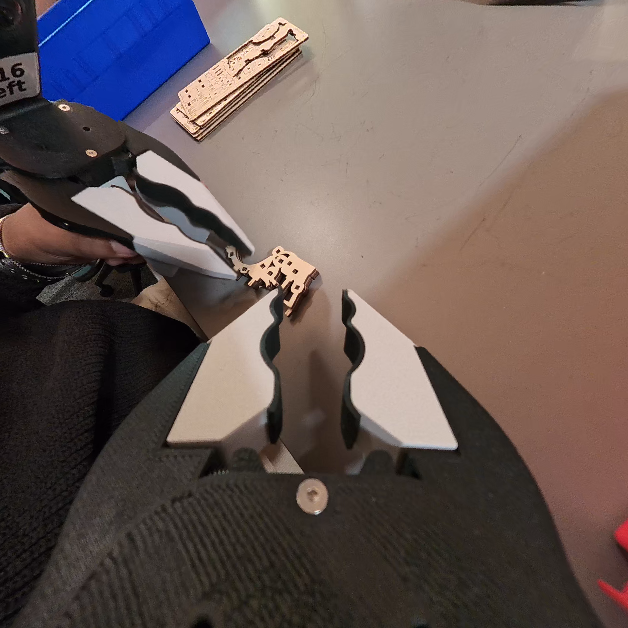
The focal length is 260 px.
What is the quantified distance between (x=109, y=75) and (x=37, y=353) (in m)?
0.43

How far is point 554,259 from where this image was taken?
143mm

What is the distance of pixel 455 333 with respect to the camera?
0.478 feet

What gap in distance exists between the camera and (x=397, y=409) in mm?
71

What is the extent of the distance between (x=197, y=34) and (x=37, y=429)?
56.2 centimetres

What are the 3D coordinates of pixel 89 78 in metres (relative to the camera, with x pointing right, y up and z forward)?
(-0.312, 0.327, 0.366)

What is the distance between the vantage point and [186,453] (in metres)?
0.06

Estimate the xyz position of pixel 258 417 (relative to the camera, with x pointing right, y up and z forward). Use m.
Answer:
(-0.014, -0.027, 0.068)

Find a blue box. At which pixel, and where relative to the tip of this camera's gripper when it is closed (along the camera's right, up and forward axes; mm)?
[115,58], offset (-278, 345, 218)

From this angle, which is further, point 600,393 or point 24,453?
point 24,453

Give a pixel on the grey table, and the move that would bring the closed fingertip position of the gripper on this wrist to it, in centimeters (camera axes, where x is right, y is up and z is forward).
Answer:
(425, 169), offset (8.2, 9.2, 4.2)

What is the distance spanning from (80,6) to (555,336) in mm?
780

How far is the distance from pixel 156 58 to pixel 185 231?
14.50 inches

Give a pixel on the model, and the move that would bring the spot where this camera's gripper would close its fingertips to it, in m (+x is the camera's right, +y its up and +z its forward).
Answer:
[283, 271], offset (-0.022, 0.016, 0.036)

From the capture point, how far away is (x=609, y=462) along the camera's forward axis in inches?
4.24

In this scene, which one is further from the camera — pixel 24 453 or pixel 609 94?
pixel 609 94

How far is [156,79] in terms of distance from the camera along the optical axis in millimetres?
414

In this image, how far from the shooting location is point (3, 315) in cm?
22.7

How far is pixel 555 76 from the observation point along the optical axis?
0.614ft

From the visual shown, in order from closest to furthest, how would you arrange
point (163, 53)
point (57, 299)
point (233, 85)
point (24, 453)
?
1. point (24, 453)
2. point (233, 85)
3. point (163, 53)
4. point (57, 299)
